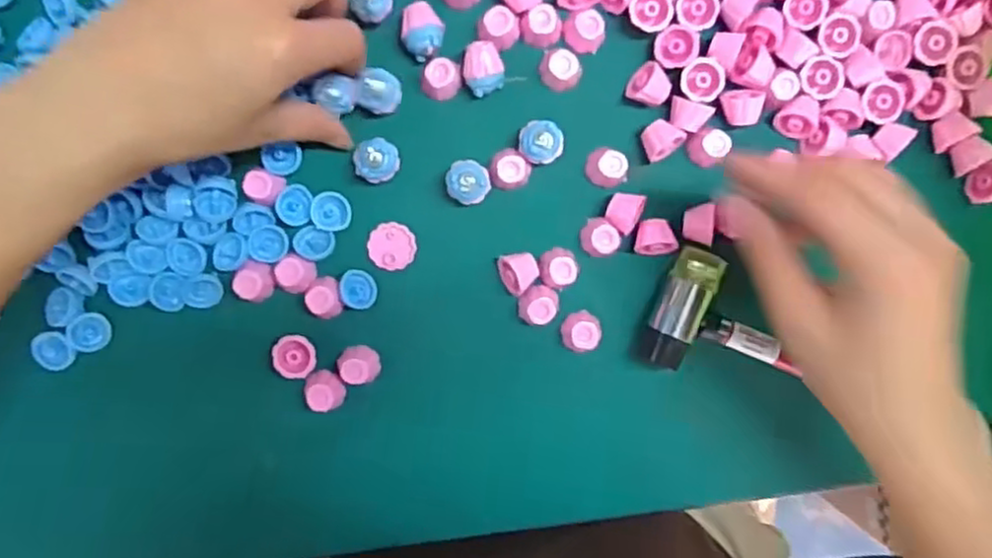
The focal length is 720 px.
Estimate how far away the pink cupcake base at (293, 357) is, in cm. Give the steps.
Edge pixels: (270, 357), (316, 357)
Physical span ≈ 2.3 cm
Span in pixels = 316 - 270 = 46 px
Distance from the camera = focal length * physical span / span in pixels = 720 * 2.3 / 46 = 36.0 cm
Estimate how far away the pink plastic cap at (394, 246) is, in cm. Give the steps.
Edge pixels: (366, 246), (417, 246)
Physical span ≈ 2.6 cm
Span in pixels = 417 - 366 = 51 px
Distance from the camera = focal length * physical span / span in pixels = 720 * 2.6 / 51 = 36.7 cm
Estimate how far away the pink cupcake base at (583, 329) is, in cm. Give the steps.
Edge pixels: (559, 332), (602, 332)
Physical span ≈ 2.2 cm
Span in pixels = 602 - 559 = 43 px
Distance from the camera = focal length * physical span / span in pixels = 720 * 2.2 / 43 = 36.8 cm
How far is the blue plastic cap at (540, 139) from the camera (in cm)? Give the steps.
Edge pixels: (517, 142), (564, 142)
Physical span ≈ 2.3 cm
Span in pixels = 564 - 517 = 47 px
Distance from the camera = focal length * physical span / span in pixels = 720 * 2.3 / 47 = 35.2 cm
